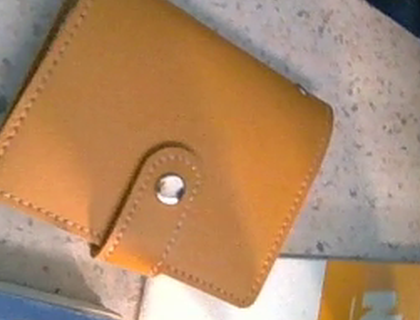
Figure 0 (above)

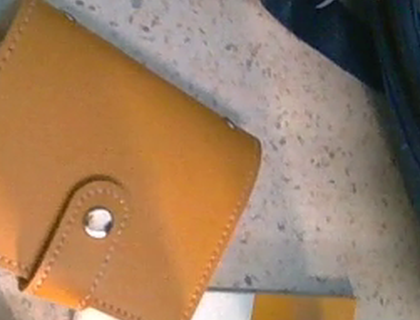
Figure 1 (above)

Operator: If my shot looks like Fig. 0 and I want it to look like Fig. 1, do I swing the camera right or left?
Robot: right
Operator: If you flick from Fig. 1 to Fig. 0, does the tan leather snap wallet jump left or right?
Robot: right
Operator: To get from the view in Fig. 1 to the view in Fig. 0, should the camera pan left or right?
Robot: left
